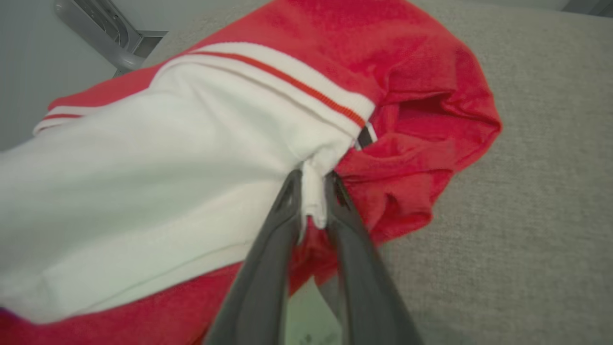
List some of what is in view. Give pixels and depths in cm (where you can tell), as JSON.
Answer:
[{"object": "white panel", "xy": [144, 168]}, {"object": "garment", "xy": [421, 96]}, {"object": "grey cushion", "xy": [527, 216], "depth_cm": 9.5}]

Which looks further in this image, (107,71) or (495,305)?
(107,71)

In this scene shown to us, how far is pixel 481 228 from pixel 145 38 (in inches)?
32.52

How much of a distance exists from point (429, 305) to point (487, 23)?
0.173 meters

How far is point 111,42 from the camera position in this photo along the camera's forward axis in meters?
0.509

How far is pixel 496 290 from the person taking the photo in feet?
0.282

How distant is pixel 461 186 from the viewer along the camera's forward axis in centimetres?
10.3

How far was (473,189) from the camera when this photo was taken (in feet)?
0.333

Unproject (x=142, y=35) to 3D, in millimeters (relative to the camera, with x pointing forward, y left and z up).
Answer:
(621, 444, 354)

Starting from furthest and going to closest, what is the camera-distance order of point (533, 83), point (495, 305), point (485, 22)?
point (485, 22) → point (533, 83) → point (495, 305)

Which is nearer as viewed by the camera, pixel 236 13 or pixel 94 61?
pixel 236 13

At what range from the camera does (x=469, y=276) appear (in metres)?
0.089

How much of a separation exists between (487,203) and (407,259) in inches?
1.69

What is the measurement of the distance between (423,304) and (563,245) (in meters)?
0.063

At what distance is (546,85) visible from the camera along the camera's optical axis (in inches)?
4.72

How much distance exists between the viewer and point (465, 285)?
88 millimetres

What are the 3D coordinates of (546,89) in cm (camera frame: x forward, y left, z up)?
(11.9, -12.8, 4.0)

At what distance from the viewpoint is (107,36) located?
1.630ft
